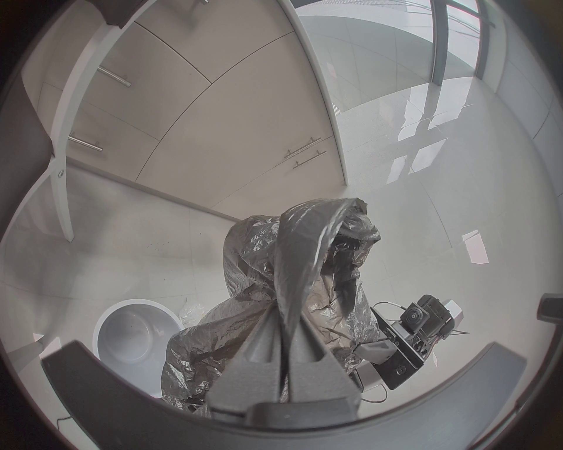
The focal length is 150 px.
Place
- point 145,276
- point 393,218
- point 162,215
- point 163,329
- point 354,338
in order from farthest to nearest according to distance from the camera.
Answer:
point 393,218, point 162,215, point 145,276, point 163,329, point 354,338

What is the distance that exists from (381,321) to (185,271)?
717 millimetres

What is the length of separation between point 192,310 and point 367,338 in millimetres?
608

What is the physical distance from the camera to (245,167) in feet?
1.815

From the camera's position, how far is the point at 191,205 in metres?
0.743

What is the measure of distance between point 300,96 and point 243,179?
37.8 centimetres

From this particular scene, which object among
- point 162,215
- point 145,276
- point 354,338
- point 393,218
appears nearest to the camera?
point 354,338

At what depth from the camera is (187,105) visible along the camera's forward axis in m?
0.275

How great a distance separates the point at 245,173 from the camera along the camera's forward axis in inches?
22.85

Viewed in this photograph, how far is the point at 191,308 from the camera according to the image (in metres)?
0.486

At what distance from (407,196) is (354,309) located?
869 mm

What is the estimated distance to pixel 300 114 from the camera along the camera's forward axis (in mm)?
393

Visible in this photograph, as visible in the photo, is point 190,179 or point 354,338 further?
point 190,179

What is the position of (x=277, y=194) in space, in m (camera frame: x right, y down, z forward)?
(-0.018, -0.164, 0.784)

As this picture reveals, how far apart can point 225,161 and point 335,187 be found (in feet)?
2.117

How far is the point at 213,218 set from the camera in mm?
891

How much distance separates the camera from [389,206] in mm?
717

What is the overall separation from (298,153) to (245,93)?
30.2cm

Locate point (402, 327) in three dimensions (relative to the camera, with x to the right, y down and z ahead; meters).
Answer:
(0.147, 0.125, 0.131)

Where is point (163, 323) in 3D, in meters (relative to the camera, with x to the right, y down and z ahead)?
(-0.329, 0.276, 0.311)

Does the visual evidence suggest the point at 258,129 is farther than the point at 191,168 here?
No

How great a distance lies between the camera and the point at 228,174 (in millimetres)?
558

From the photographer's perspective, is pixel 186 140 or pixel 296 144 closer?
pixel 186 140
